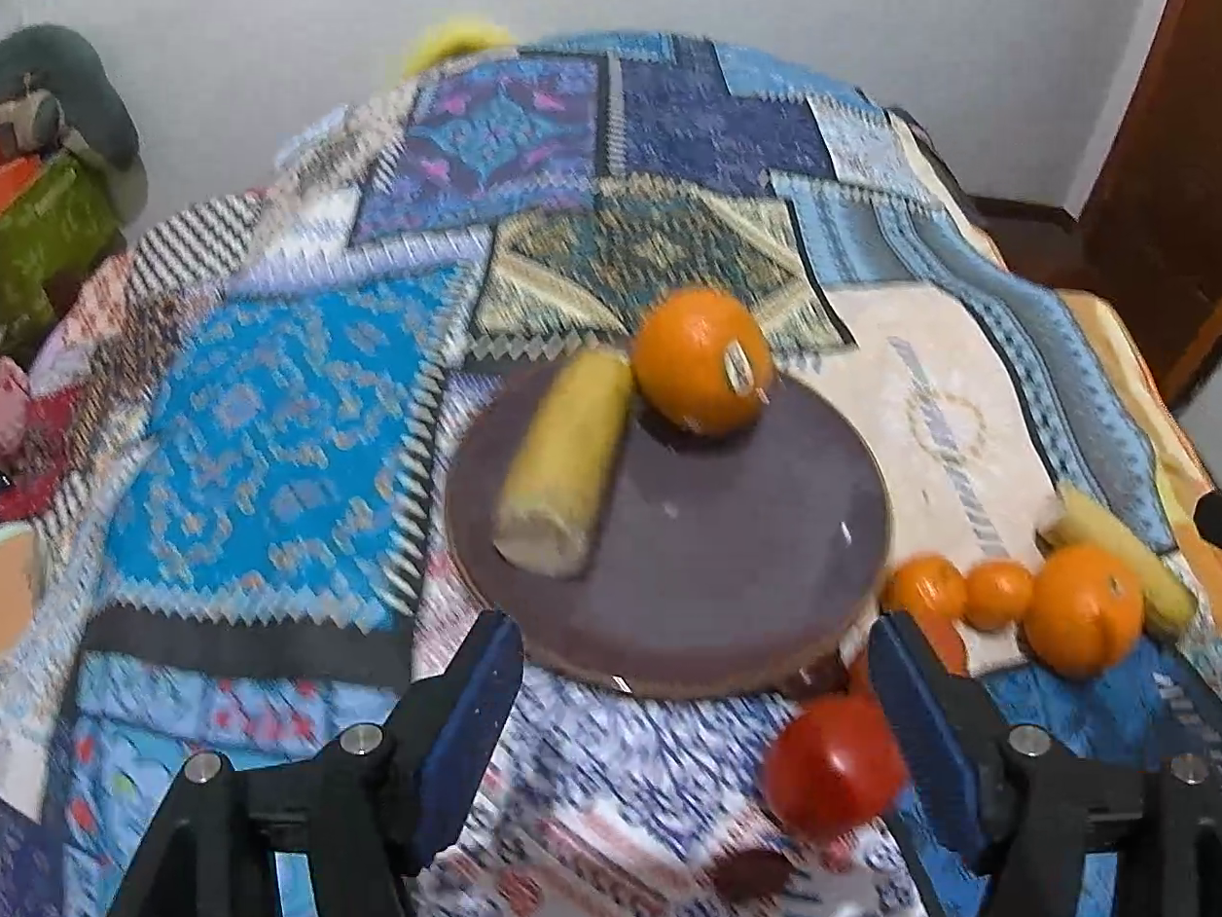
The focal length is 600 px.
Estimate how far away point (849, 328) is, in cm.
38.7
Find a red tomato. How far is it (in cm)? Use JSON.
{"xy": [834, 767], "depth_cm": 16.0}
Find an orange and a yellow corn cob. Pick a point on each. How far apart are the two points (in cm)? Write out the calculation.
Orange: pixel (702, 363), depth ≈ 25.9 cm
Yellow corn cob: pixel (566, 465), depth ≈ 22.9 cm
Gap across the image ≈ 6.9 cm
Depth gap = 25.9 - 22.9 = 3.0 cm
Straight-line distance = √(gap across the image² + depth gap²) = √(6.9² + 3.0²) = 7.5 cm
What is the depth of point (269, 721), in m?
0.169
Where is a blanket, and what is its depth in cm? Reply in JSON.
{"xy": [308, 441], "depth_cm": 26.1}
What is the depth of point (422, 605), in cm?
22.0
